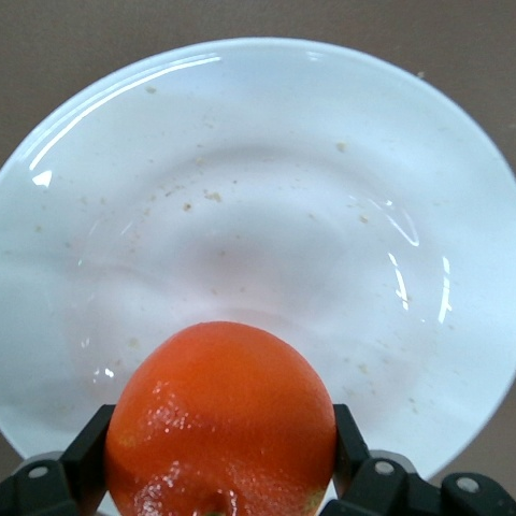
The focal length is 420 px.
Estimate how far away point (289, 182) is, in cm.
16.0
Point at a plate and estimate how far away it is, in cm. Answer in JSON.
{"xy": [286, 187], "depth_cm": 16.1}
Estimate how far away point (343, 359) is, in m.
0.195
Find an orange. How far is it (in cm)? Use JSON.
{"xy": [221, 429], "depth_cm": 11.1}
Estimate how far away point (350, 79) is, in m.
0.132
